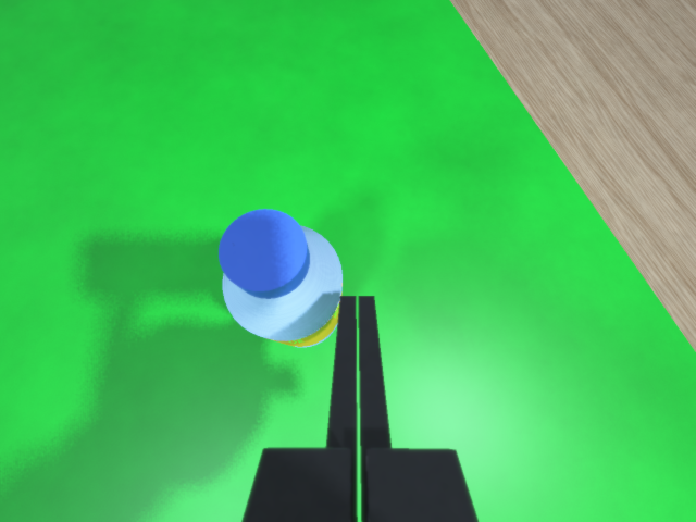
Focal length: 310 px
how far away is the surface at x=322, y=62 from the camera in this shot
30.8 centimeters
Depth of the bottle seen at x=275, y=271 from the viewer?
10.5 centimeters
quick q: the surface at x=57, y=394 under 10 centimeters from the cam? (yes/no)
no
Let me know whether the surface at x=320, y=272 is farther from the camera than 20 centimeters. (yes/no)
no
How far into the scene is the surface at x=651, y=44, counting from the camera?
139.7 centimeters
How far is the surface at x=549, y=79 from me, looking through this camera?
131.7 centimeters
